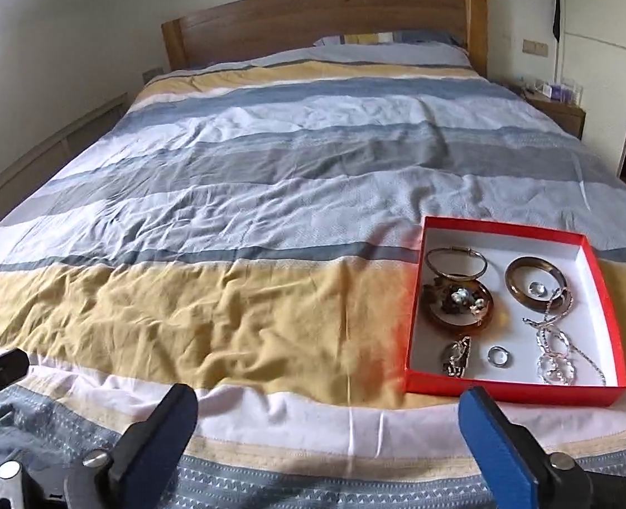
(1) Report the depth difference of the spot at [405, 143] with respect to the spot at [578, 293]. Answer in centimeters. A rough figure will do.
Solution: 32 centimetres
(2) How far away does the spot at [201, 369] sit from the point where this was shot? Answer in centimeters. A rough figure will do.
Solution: 30 centimetres
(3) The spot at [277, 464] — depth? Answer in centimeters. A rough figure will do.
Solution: 21 centimetres
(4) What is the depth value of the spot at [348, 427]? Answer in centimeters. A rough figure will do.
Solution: 23 centimetres
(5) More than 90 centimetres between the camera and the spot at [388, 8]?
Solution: Yes
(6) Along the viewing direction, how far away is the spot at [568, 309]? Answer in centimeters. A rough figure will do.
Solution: 29 centimetres
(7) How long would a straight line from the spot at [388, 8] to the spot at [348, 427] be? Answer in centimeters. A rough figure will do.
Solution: 195 centimetres
